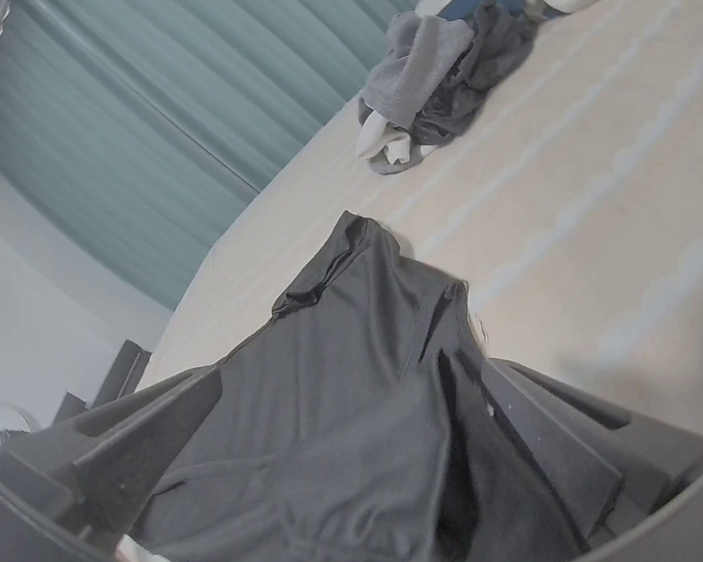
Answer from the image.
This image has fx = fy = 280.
**Question:** Does the camera see the spot at 357,350 from a shorter distance than the spot at 155,42? True or false?
**Answer:** True

**Question:** what's the gap in depth from the spot at 496,106 to the spot at 261,167
In mm, please.
**Answer:** Approx. 1329 millimetres

**Question:** depth from camera for the spot at 383,314
In mm, please.
**Answer:** Approx. 230 millimetres

**Question:** What's the distance from my viewpoint to the spot at 314,124 in mm?
**Answer:** Approx. 1448 millimetres

**Question:** I'm wondering how far the spot at 314,124 is from the spot at 383,314. In mm, please.
**Answer:** Approx. 1534 millimetres

**Question:** Estimate the true distance between the spot at 261,167 and the spot at 357,350. In mm, please.
**Answer:** Approx. 1642 millimetres

**Question:** Next, the distance between the spot at 155,42 and the spot at 496,106. In mm, please.
**Answer:** Approx. 1824 millimetres

